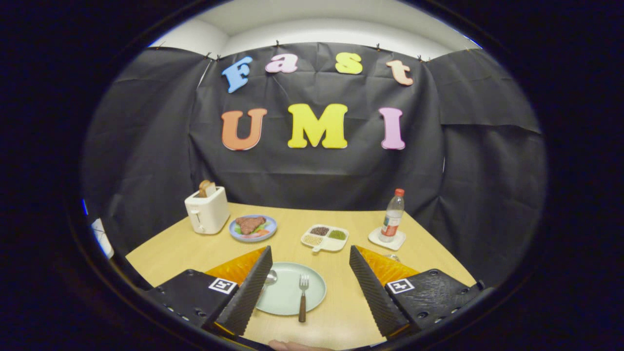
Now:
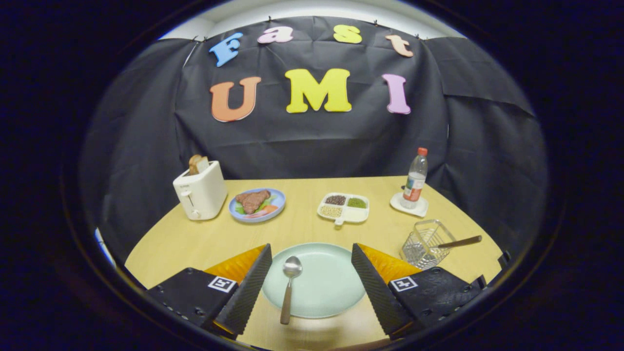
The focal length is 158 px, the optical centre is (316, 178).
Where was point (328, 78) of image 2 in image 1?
[327, 114]
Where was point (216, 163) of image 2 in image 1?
[222, 188]
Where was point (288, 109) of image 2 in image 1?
[289, 144]
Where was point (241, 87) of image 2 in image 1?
[249, 117]
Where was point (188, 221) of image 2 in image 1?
[193, 233]
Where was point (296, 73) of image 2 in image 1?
[298, 108]
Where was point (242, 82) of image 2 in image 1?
[250, 112]
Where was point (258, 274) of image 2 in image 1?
on the gripper
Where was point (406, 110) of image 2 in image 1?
[400, 145]
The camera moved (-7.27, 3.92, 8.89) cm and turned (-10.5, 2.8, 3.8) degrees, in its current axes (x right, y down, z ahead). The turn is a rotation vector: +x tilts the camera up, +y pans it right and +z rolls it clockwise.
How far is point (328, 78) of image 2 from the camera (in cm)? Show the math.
Match in image 1: (327, 114)
Lens distortion: too large to triangulate
Depth by eye ≈ 69.2 cm
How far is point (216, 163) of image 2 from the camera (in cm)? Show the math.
Match in image 1: (222, 188)
Lens distortion: too large to triangulate
Depth by eye ≈ 48.7 cm
